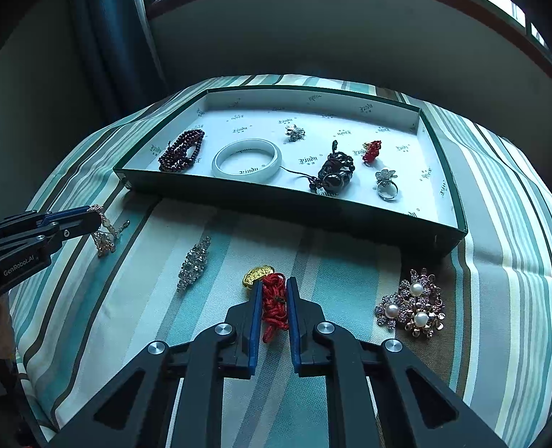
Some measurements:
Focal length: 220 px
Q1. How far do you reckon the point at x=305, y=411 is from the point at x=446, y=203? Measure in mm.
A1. 186mm.

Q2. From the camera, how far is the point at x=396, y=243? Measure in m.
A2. 0.143m.

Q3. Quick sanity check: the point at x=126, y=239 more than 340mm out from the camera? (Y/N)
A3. N.

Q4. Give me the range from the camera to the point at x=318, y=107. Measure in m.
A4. 0.277m.

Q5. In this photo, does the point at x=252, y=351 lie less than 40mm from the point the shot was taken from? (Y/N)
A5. N.

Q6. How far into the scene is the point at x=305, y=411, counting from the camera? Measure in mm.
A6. 89mm.

